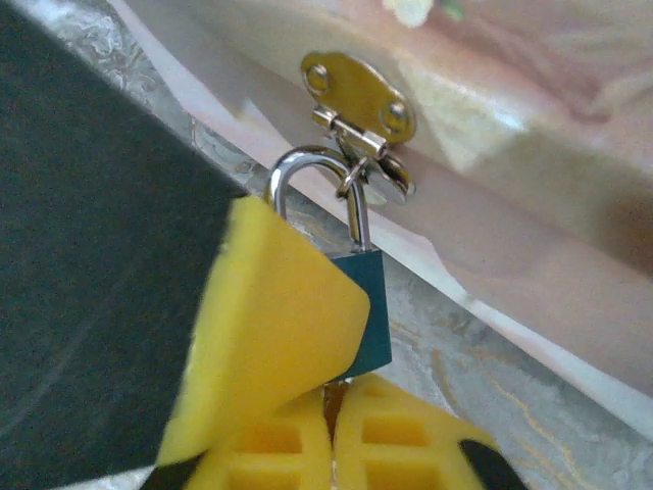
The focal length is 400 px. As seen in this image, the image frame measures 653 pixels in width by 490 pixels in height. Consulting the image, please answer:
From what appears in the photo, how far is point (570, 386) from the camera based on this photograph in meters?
0.139

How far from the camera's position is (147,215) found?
41 millimetres

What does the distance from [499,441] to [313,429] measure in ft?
0.348

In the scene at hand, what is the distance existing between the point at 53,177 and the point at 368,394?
2.57 inches

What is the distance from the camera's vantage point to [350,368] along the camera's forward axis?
0.080 meters

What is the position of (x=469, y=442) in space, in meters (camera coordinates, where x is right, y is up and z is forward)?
(0.022, -0.031, 0.062)

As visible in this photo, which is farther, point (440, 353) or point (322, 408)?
point (440, 353)

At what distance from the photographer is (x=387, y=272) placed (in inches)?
6.52

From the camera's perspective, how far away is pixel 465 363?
0.491ft

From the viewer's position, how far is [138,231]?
4.1 centimetres

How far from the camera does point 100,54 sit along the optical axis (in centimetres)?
24.3

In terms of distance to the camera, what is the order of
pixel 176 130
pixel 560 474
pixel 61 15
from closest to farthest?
pixel 560 474 < pixel 176 130 < pixel 61 15

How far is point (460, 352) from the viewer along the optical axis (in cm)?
15.1

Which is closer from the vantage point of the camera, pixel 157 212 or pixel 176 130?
pixel 157 212

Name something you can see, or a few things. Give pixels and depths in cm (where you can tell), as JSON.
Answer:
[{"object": "silver shackle", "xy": [306, 168]}, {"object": "marbled table", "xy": [490, 398], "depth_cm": 14.5}, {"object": "key", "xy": [330, 396], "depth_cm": 8.0}, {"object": "brass hasp", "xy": [357, 94]}, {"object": "padlock", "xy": [373, 306], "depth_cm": 8.4}]

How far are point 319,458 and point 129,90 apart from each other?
9.39 inches

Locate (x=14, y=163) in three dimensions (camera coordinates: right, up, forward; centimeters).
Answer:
(-2.9, 0.8, 3.7)
